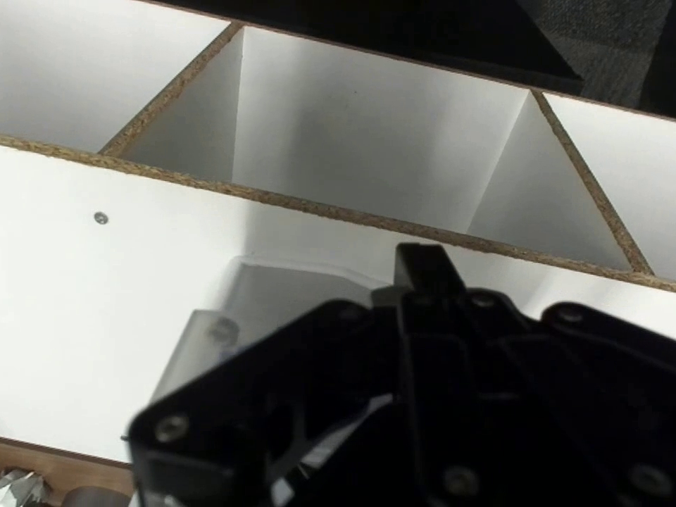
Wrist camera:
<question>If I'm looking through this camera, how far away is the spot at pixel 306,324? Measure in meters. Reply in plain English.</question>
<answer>The spot at pixel 306,324 appears at a camera distance of 0.115 metres.</answer>
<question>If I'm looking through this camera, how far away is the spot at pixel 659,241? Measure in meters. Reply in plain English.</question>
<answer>The spot at pixel 659,241 appears at a camera distance of 0.630 metres.</answer>
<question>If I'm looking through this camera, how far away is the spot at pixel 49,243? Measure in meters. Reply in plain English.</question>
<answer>The spot at pixel 49,243 appears at a camera distance of 0.301 metres.</answer>
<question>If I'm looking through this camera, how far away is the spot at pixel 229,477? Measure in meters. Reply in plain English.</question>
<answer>The spot at pixel 229,477 appears at a camera distance of 0.085 metres.</answer>
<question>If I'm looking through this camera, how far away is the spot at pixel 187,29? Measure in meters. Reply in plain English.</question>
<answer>The spot at pixel 187,29 appears at a camera distance of 0.531 metres.</answer>
